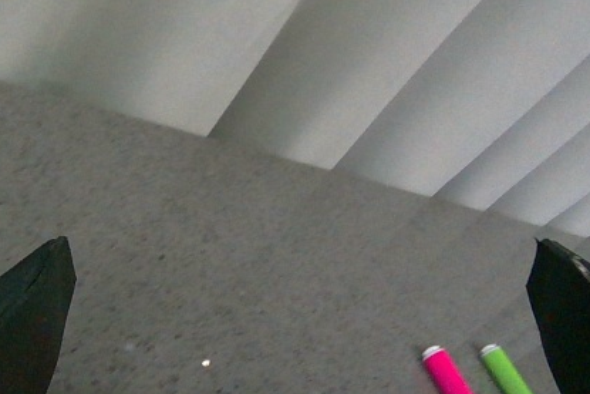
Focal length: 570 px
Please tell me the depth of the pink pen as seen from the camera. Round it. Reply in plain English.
That's 0.37 m.
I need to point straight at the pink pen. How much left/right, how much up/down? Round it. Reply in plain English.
Move the gripper 0.12 m right and 0.25 m down.
